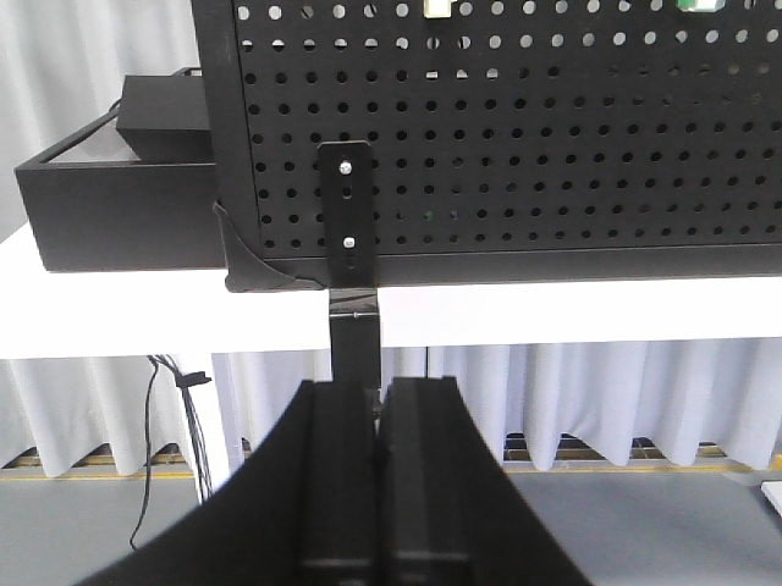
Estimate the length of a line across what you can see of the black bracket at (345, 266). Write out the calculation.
Real span ≈ 2.8 cm
Edges: (329, 267), (374, 265)
Apparent span = sqrt((374 - 329)^2 + (267 - 265)^2) = 45 px
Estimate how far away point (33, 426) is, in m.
1.279
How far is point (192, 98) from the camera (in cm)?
38.4
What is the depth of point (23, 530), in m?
1.233
